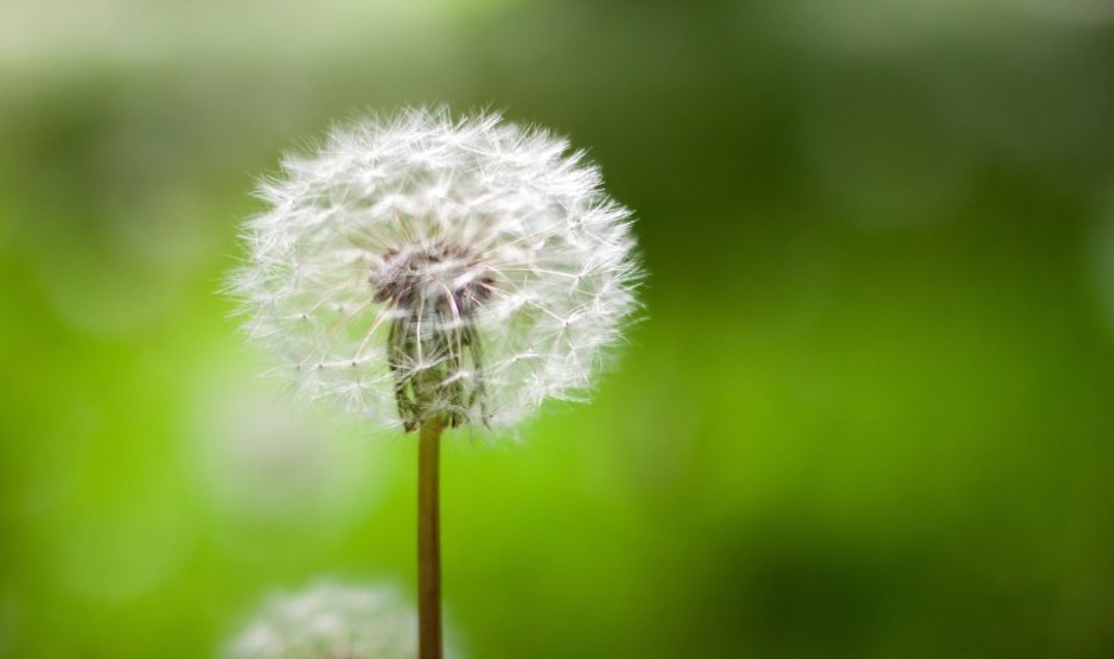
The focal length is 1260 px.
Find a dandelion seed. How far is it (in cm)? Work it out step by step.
Position in the image: (437, 270)
Edge pixels: (237, 270), (638, 270)
Span in the image = 638 - 237 = 401 px
Real span ≈ 4.5 cm
Depth = focal length * real span / span in the image = 1260 * 4.5 / 401 = 14.1 cm
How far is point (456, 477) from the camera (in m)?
0.174
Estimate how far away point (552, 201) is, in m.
0.145
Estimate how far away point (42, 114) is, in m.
0.180
